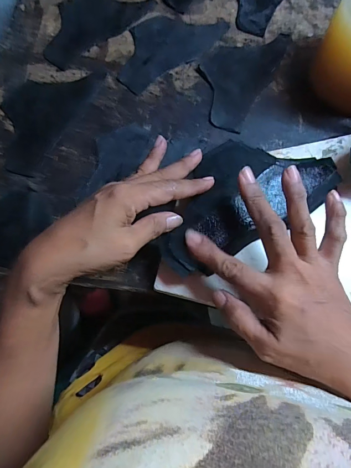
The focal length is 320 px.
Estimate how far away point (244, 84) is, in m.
0.381
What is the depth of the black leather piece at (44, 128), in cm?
36.2
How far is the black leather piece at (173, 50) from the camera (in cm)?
39.3
